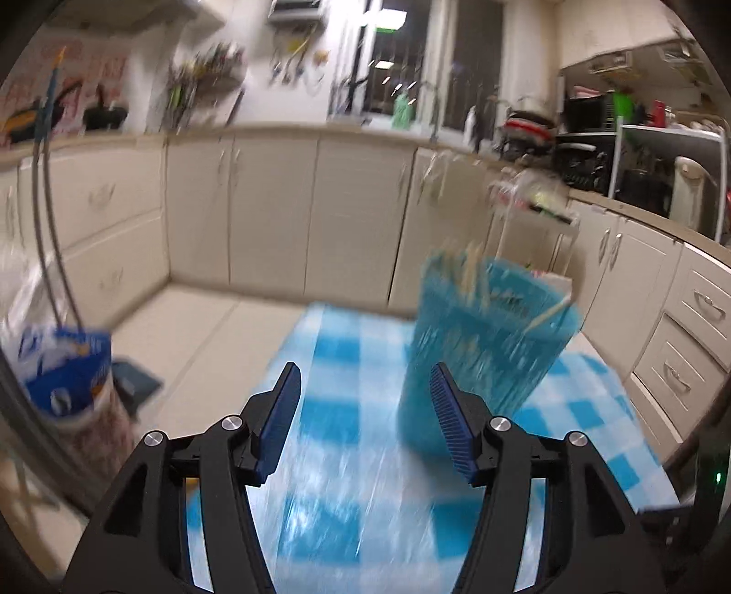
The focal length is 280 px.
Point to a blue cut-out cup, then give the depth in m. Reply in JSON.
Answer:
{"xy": [484, 347], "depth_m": 0.160}

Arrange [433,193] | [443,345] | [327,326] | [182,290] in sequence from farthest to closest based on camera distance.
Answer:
[182,290], [433,193], [327,326], [443,345]

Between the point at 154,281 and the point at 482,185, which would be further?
the point at 154,281

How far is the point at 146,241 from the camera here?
988mm

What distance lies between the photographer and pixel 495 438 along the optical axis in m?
0.07

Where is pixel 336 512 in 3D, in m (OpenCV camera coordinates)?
(-0.021, 0.165, 0.167)

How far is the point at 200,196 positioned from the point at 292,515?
4.220 ft

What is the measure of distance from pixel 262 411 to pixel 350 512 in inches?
6.12

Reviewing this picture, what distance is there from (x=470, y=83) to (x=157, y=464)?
2049 millimetres

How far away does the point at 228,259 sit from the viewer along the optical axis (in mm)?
1198

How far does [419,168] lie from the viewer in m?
0.99

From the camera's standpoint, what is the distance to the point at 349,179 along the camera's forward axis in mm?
1037

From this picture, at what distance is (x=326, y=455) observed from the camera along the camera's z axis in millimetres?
215

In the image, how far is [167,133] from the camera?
90.3cm

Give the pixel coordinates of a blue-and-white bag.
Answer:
[64, 375]

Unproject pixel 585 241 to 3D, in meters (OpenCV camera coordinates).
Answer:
(0.929, -0.228, 0.886)

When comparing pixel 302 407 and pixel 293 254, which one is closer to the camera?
pixel 302 407

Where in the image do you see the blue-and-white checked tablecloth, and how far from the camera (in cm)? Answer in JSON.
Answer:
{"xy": [347, 411], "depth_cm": 26.6}

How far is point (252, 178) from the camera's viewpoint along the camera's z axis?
1.03 meters

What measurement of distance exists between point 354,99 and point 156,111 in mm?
1310
